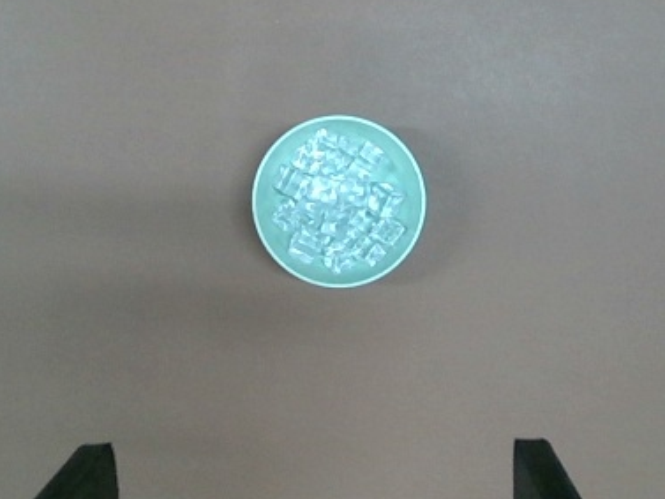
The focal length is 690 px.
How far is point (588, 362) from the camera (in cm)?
59.9
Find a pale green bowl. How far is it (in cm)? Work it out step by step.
Position in the image: (401, 171)
Endpoints: (253, 201), (425, 201)
Size in the image = 425 - 253 = 172 px
Actual size: about 13.7 cm
Distance = focal length * actual size / size in the image = 690 * 13.7 / 172 = 55.0 cm
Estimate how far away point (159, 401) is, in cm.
60.6
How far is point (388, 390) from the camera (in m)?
0.603
